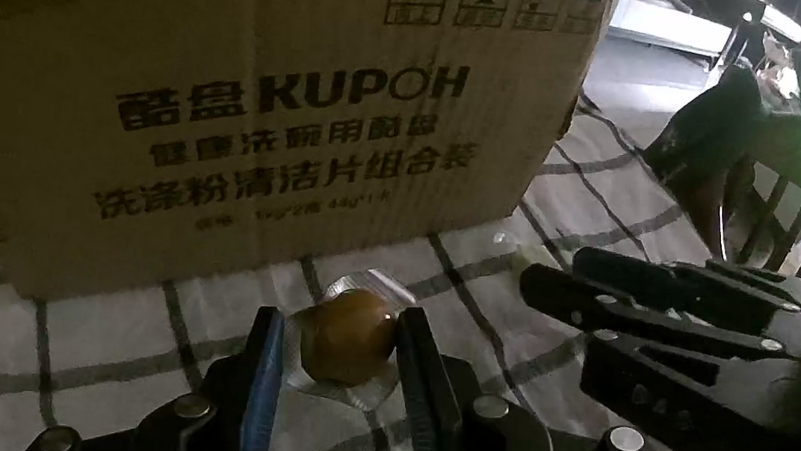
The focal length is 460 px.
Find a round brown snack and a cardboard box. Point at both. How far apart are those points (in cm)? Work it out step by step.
Round brown snack: pixel (347, 342), depth ≈ 11.8 cm
Cardboard box: pixel (160, 59), depth ≈ 10.3 cm
Gap in the image plane ≈ 8.6 cm
Depth gap = 11.8 − 10.3 = 1.5 cm
Straight-line distance = √(gap in the image plane² + depth gap²) = √(8.6² + 1.5²) = 8.7 cm
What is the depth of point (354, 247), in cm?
19.9
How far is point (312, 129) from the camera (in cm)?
13.7
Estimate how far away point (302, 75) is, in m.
0.121
